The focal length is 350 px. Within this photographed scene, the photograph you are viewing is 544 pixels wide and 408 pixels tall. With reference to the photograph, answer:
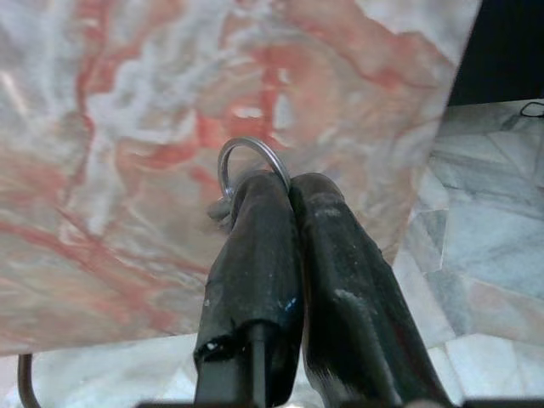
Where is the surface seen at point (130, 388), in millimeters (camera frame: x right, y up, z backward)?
(-307, -421, -757)

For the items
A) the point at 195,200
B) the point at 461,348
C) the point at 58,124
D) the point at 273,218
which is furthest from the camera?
the point at 461,348

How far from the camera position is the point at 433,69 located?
0.30 m

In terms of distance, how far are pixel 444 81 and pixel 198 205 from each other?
26.7 centimetres

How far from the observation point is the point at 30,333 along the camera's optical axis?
0.52m

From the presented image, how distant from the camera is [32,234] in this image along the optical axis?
0.38m

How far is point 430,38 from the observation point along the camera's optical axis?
11.02 inches

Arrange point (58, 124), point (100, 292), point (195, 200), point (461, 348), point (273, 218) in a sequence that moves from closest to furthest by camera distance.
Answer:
point (273, 218), point (58, 124), point (195, 200), point (100, 292), point (461, 348)

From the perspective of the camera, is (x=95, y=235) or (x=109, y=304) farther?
(x=109, y=304)

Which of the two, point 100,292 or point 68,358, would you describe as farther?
point 68,358

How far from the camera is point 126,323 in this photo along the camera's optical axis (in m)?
0.53

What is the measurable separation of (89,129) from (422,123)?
0.31 meters

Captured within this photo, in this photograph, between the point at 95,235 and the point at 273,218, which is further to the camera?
the point at 95,235

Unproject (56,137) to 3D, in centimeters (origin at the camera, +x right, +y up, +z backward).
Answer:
(-18.6, 5.3, -30.0)

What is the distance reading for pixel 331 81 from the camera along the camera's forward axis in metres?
0.29

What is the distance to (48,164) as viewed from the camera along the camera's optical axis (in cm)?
31.8

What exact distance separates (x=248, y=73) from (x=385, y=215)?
246 mm

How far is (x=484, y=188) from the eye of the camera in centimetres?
108.4

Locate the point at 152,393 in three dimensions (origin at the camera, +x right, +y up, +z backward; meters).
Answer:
(-0.255, -0.427, -0.747)

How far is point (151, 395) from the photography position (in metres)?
0.74

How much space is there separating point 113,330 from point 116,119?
1.259ft

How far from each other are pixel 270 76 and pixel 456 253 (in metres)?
0.87

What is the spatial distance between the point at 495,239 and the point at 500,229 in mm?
38
